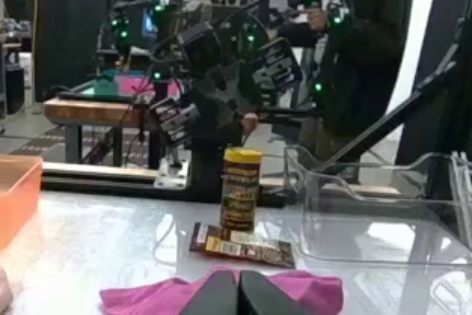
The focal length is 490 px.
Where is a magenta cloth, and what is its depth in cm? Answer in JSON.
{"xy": [142, 309], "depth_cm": 38.5}
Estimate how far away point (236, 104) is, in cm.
58.4
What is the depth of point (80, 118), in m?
1.746
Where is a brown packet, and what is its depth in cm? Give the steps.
Pixel: (216, 241)
Edge pixels: (191, 236), (292, 255)
Apparent span = √((292 − 191)² + (255 − 236)²) = 103 px
Physical span ≈ 12.4 cm
Distance = focal length × physical span / apparent span = 490 × 12.4 / 103 = 59.0 cm
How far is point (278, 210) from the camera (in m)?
0.752
